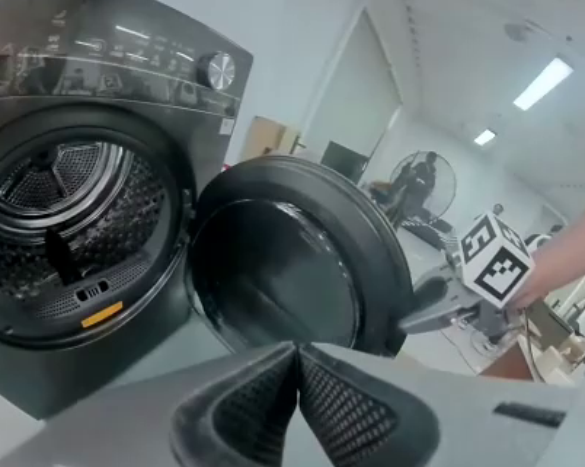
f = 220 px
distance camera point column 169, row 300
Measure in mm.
about 561 mm
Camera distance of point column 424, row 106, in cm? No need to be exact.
about 476 cm
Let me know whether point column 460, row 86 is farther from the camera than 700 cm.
no
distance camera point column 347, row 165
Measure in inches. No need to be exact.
about 94 in
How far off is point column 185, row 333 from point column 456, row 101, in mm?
about 5556 mm
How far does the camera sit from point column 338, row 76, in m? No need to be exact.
about 2.13 m
